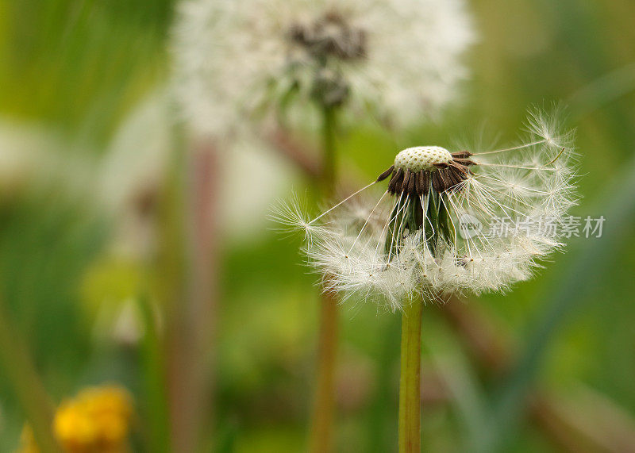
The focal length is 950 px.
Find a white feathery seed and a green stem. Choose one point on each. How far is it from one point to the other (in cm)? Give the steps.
White feathery seed: at (449, 251), depth ~ 11.9 cm
Green stem: at (329, 150), depth ~ 17.1 cm
Offset in the image plane ~ 2.2 cm
Depth offset = 17.1 - 11.9 = 5.2 cm
Straight-line distance = sqrt(offset in the image plane**2 + depth offset**2) = sqrt(2.2**2 + 5.2**2) = 5.6 cm
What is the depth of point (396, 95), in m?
0.19
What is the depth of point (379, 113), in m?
0.20
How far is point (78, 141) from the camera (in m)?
0.20
